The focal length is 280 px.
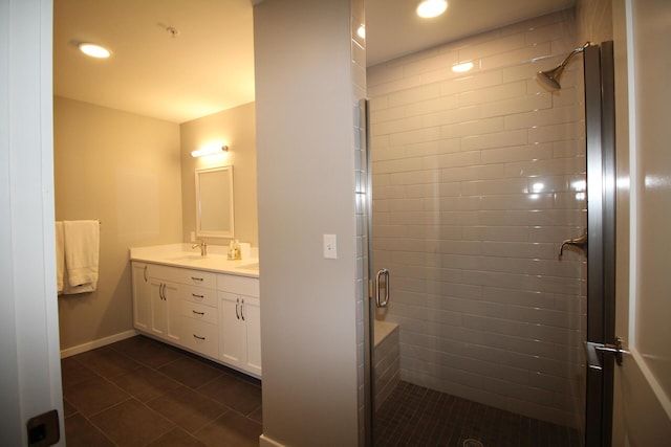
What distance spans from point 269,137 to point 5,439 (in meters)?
1.44

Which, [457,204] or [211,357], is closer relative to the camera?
[457,204]

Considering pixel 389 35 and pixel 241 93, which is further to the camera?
pixel 241 93

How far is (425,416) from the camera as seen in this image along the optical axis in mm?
1885

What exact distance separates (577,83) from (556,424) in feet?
6.47

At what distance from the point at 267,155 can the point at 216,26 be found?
3.20 ft

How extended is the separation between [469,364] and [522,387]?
1.06 ft

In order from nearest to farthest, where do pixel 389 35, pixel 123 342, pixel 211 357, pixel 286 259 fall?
pixel 286 259 < pixel 389 35 < pixel 211 357 < pixel 123 342

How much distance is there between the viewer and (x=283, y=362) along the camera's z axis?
5.21 feet

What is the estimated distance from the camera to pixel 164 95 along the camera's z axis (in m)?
2.86

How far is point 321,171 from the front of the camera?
143 centimetres

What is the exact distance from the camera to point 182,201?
12.4ft

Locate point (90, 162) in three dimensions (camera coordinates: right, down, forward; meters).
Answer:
(-2.61, -0.65, 3.01)

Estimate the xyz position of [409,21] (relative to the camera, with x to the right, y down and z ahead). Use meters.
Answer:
(0.47, -1.30, 1.81)

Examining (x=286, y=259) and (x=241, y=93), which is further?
(x=241, y=93)

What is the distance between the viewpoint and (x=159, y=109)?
3.24m

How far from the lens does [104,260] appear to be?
314 centimetres

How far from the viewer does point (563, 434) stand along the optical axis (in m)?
1.66

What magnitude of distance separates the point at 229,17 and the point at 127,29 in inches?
28.1

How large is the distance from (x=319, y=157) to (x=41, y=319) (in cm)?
116

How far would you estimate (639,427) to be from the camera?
696 millimetres

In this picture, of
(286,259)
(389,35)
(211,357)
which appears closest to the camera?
(286,259)

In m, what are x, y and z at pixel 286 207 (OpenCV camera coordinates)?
(-0.27, -0.09, 1.55)
